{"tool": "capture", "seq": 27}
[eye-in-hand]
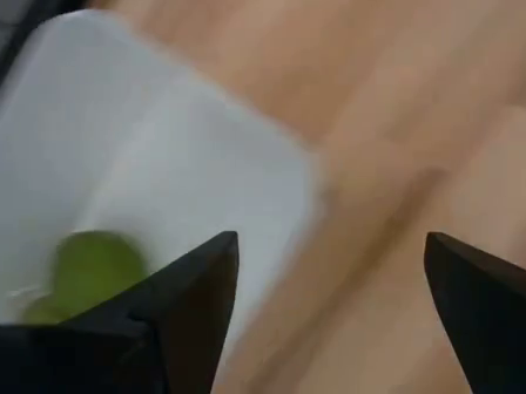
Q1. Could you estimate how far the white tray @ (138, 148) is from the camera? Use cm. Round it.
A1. roughly 24 cm

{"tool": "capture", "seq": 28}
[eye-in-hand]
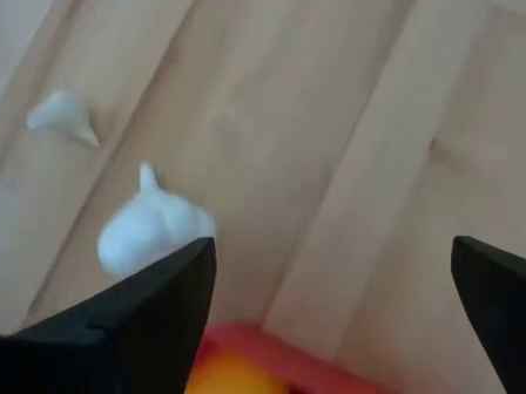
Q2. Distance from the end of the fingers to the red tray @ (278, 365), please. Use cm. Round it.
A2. roughly 10 cm

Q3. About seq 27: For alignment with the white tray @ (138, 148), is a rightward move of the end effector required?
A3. no

